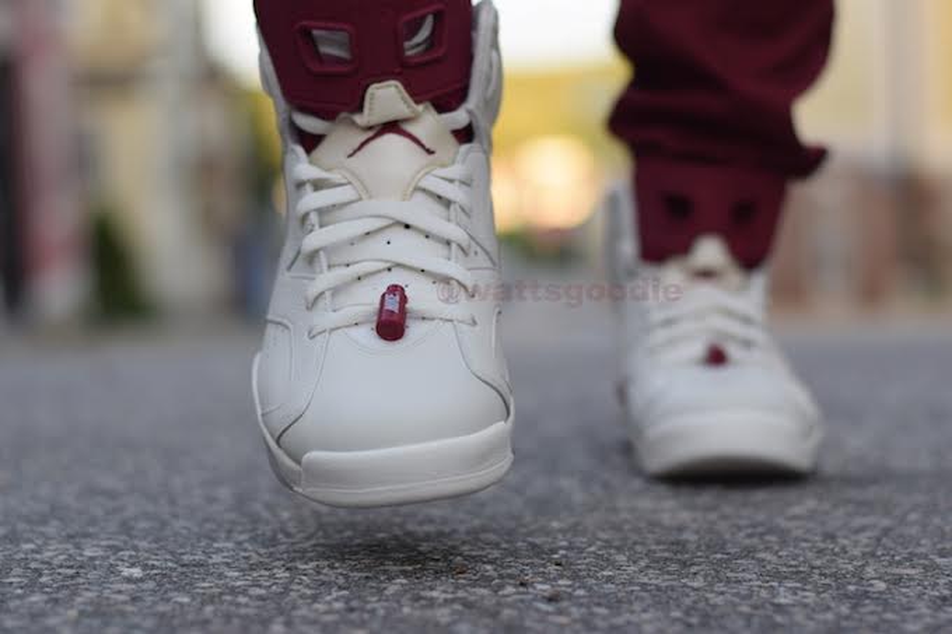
[INFO] true distance the red logo on tongue at (392, 130) to the white sneaker at (704, 364): 27.2 cm
[INFO] nearest pick (the red logo on tongue at (392, 130), the white sneaker at (704, 364)): the red logo on tongue
[INFO] camera-to-spot at (275, 343) distance: 97.2 cm
[INFO] the spot at (275, 343) ↔ the spot at (331, 150) distance: 9.5 cm
[INFO] measured depth of the spot at (301, 277): 97.3 cm
